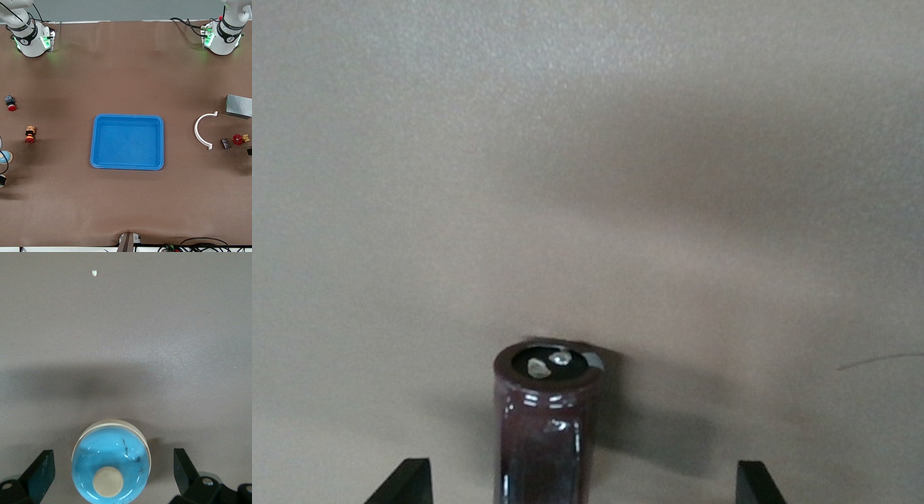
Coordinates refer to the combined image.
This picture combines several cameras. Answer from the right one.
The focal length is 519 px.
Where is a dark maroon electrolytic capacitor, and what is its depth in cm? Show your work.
Position in the image: (543, 463)
Edges: (498, 452), (590, 454)
Apparent size = √((590 - 498)² + (454 - 452)²) = 92 px
Actual size ≈ 2.5 cm
Distance = focal length · actual size / apparent size = 519 · 2.5 / 92 = 14.1 cm
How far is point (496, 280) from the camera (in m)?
0.15
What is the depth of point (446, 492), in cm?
18.3
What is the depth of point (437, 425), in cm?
17.4
